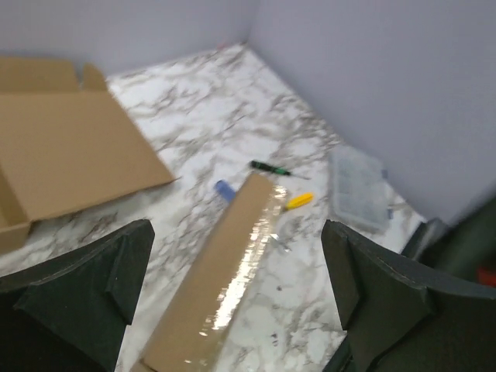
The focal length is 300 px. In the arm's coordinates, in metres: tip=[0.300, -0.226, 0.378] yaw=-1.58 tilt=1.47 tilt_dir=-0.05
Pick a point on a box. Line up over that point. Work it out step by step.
Box: at (188, 337)
Where the gripper would land: (176, 309)
Error right in the picture ≈ 0.014 m
Error up in the picture ≈ -0.024 m
Picture right, in the arm's axes = (cos(yaw), sin(yaw)) = (cos(-1.58), sin(-1.58)) = (-0.009, -1.000)
Picture up, in the arm's axes = (-sin(yaw), cos(yaw)) = (1.000, -0.009)
Move = error right × picture right + error up × picture up = 0.014 × (-0.009, -1.000) + (-0.024) × (1.000, -0.009) = (-0.024, -0.014) m
Goal = tip + move = (0.300, -0.226) + (-0.024, -0.014) = (0.276, -0.240) m
Distance to move = √((-0.024)² + (-0.014)²) = 0.028 m
Lined up before moving (within 0.02 m)? 0.028 ≥ 0.02, so no
